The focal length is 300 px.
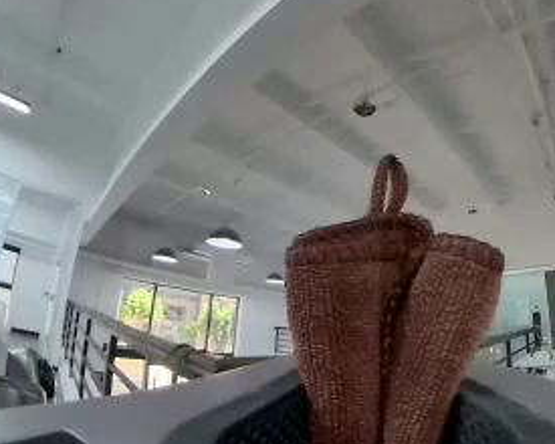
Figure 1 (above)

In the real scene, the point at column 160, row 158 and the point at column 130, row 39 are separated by 2.1 meters, point to point.
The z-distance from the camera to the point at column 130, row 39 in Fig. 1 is 3.5 meters.
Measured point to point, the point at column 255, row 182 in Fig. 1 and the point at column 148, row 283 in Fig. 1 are 4.8 meters apart.
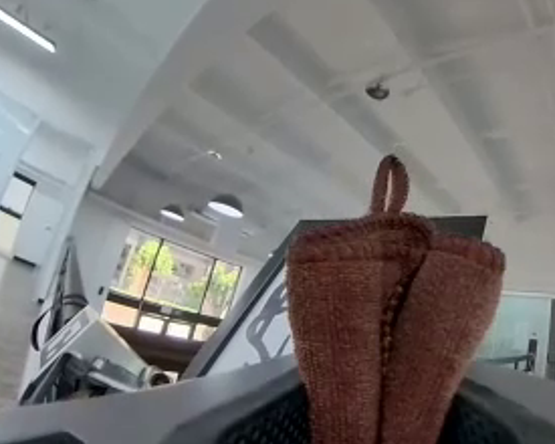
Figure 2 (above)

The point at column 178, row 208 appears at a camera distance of 7.9 meters.
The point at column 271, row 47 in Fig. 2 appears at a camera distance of 3.5 meters.
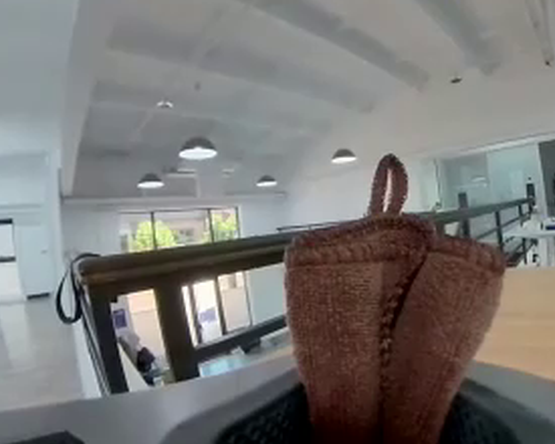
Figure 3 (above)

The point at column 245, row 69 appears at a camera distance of 5.1 meters.
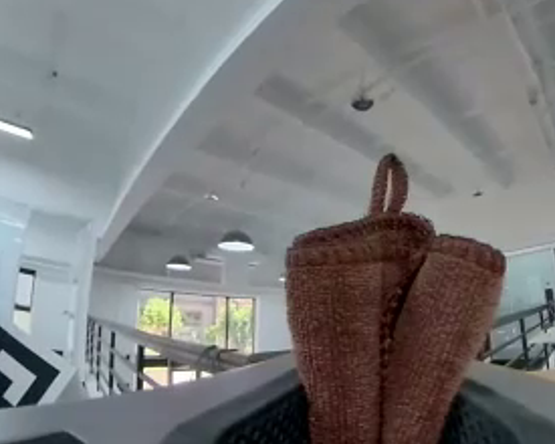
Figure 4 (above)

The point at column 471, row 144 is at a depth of 4.2 meters.
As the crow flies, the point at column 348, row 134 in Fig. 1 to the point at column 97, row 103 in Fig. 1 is 4.1 meters.
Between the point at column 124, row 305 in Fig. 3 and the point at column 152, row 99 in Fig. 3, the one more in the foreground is the point at column 152, row 99 in Fig. 3.
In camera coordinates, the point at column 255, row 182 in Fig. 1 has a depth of 6.3 meters.
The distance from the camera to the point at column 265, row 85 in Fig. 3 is 5.4 meters.
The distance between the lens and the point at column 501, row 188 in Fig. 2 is 4.2 meters.
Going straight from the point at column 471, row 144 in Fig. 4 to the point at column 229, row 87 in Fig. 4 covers 4.3 meters.
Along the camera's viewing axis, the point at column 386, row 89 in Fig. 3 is 6.1 meters out.
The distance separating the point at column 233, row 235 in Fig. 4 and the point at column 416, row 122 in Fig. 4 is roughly 3.4 meters.
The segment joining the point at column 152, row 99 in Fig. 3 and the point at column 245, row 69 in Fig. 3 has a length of 2.0 meters.
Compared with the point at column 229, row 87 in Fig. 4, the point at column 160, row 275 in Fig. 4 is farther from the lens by 7.1 meters.
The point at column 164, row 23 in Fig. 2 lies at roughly 3.8 meters from the camera.
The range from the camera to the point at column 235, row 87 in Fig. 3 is 5.7 meters.
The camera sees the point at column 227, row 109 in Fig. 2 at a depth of 5.1 meters.
